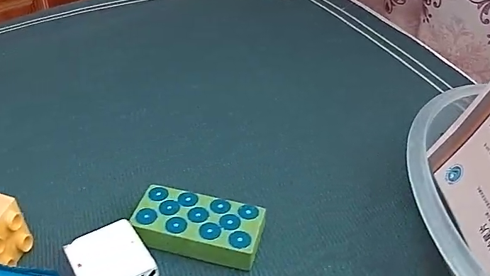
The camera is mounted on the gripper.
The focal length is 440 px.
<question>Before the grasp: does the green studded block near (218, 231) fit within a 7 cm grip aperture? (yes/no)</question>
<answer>yes</answer>
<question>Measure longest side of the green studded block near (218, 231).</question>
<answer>6.0 cm</answer>
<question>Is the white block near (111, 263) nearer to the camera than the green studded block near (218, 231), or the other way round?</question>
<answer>the white block</answer>
